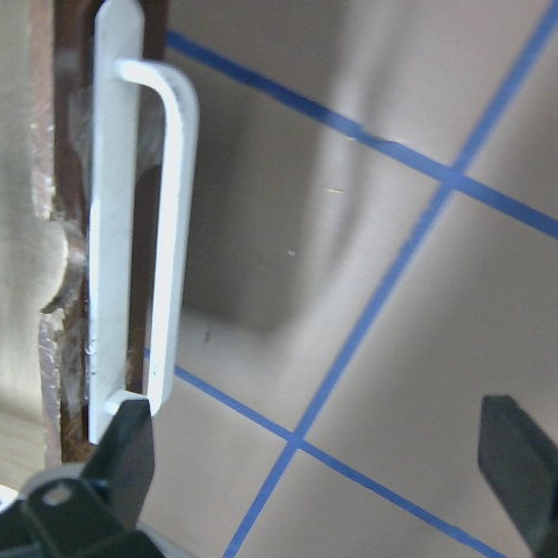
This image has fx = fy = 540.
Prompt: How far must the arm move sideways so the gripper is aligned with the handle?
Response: Estimate: 7.0 centimeters to the left.

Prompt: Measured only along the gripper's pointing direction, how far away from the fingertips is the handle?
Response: Something like 6.5 centimeters.

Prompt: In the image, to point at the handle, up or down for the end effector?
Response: Shift up.

